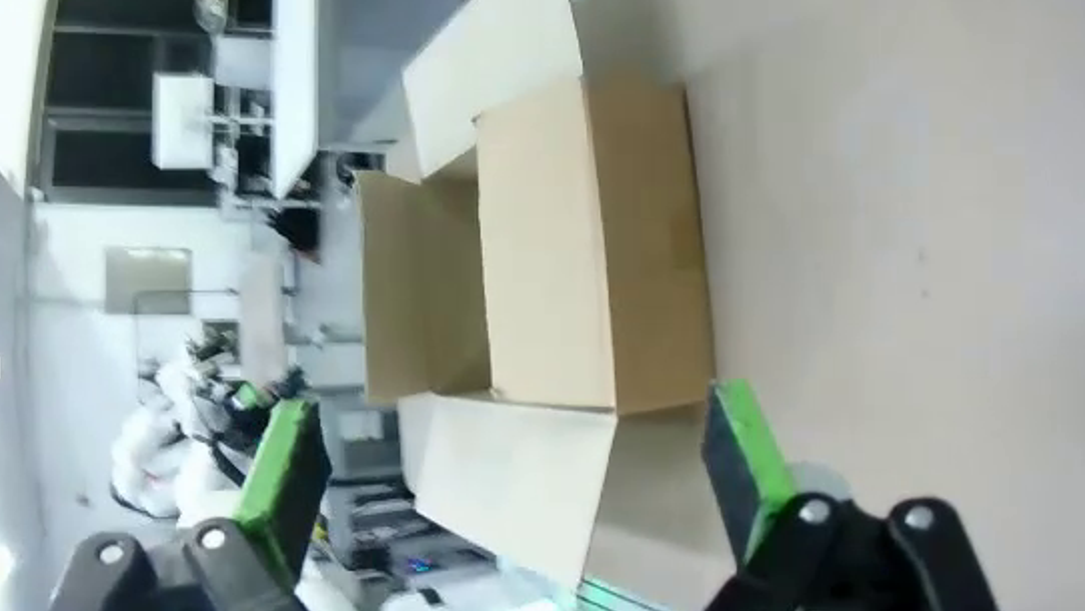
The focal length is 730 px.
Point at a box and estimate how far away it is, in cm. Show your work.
Pixel: (535, 277)
Edge pixels: (517, 98), (557, 578)
Size in the image = √((557 − 517)² + (578 − 98)²) = 482 px
True size ≈ 36.5 cm
Depth = focal length × true size / size in the image = 730 × 36.5 / 482 = 55.3 cm
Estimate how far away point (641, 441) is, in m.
0.611
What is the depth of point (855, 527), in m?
0.092
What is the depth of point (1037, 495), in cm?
28.2
